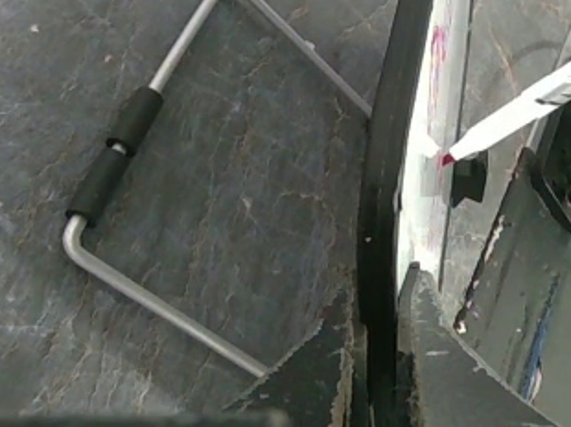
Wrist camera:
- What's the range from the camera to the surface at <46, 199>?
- That's 236 mm.
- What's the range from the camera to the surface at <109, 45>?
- That's 270 mm.
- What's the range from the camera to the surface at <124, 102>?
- That's 266 mm.
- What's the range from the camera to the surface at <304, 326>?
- That's 291 mm.
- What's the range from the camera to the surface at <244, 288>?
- That's 277 mm.
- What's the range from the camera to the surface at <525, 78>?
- That's 515 mm.
